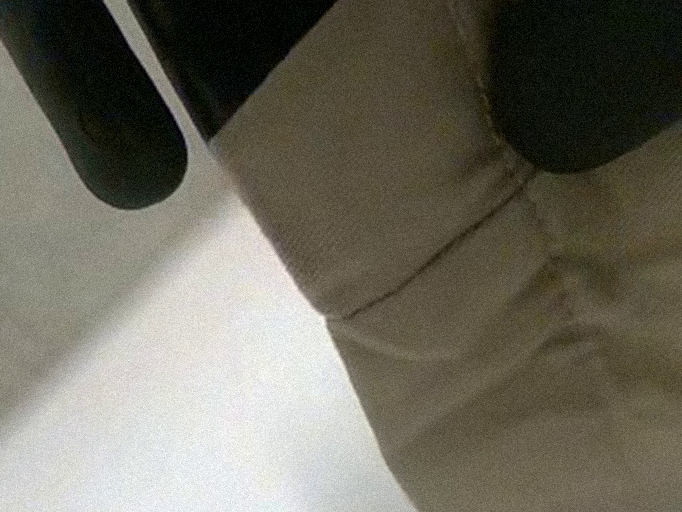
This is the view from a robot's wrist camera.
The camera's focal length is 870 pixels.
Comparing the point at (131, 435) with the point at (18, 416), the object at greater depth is the point at (18, 416).
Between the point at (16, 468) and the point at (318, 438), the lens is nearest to the point at (318, 438).
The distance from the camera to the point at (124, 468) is 413 millimetres.
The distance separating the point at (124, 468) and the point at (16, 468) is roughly 139 millimetres.
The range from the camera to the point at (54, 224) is 596 millimetres.
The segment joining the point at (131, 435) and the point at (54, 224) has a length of 216 millimetres.
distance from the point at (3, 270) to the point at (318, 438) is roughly 350 millimetres
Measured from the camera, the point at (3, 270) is 588 millimetres away.
